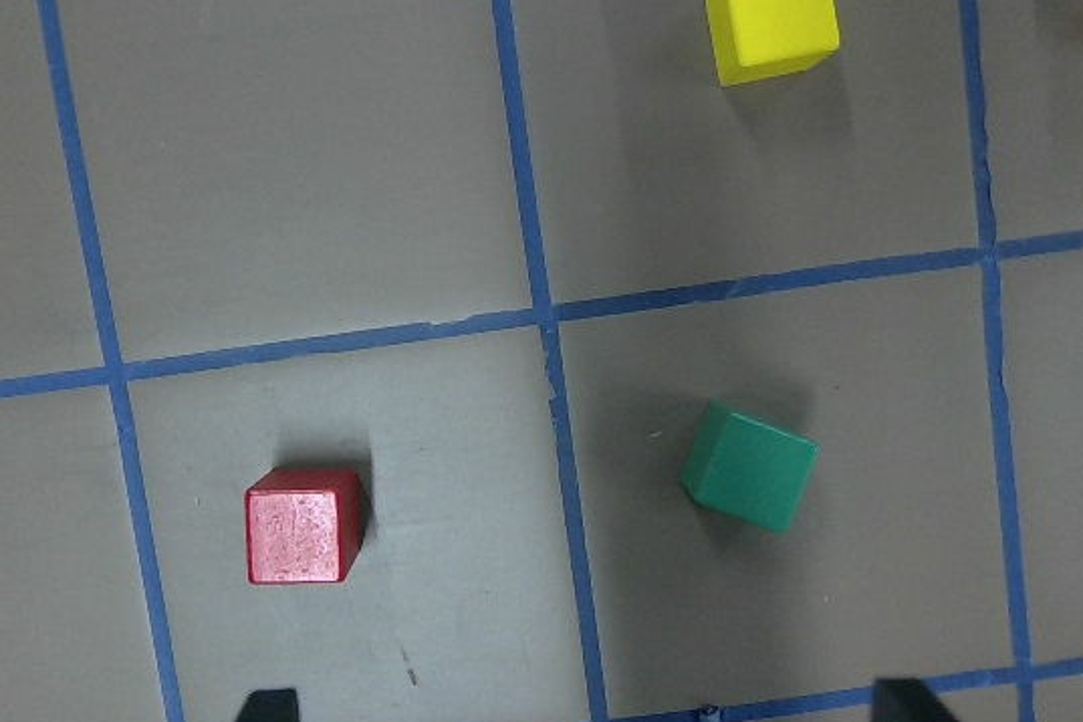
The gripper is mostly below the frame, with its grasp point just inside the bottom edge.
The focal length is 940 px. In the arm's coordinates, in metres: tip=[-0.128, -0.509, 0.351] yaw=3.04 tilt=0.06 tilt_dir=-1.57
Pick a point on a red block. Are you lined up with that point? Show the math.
Red block: pixel (305, 527)
Where the gripper would land: (537, 437)
Gap right in the picture ≈ -0.120 m
Gap up in the picture ≈ -0.038 m
Picture right, in the arm's axes = (cos(yaw), sin(yaw)) = (cos(3.04), sin(3.04)) = (-0.995, 0.101)
Picture up, in the arm's axes = (-sin(yaw), cos(yaw)) = (-0.101, -0.995)
Move = gap right × picture right + gap up × picture up = -0.120 × (-0.995, 0.101) + (-0.038) × (-0.101, -0.995) = (0.123, 0.026) m
New position = tip + move = (-0.128, -0.509) + (0.123, 0.026) = (-0.005, -0.483) m
Length of the move = √(0.123² + 0.026²) = 0.126 m
Lined up (within 0.02 m)? 0.126 ≥ 0.02, so no
